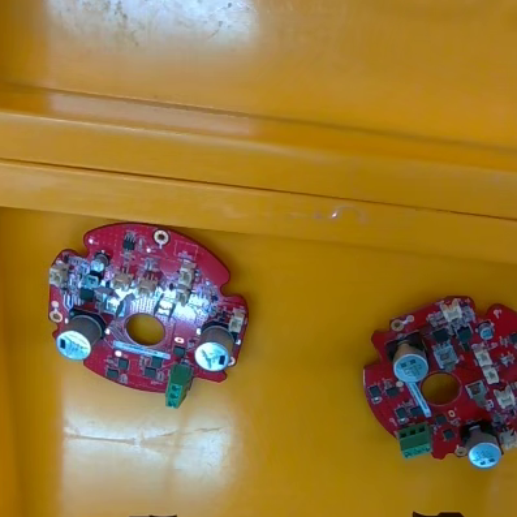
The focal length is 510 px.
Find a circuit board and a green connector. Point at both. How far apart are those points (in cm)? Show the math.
Circuit board: pixel (496, 367), depth ≈ 24.8 cm
Green connector: pixel (180, 382), depth ≈ 24.7 cm
Offset in the image plane ≈ 15.4 cm
Depth offset = 24.8 - 24.7 = 0.1 cm
Total distance = sqrt(offset in the image plane^2 + depth offset^2) = sqrt(15.4^2 + 0.1^2) = 15.4 cm
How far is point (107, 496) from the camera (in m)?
0.289
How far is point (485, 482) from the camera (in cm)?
28.9
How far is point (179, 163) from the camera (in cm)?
16.3
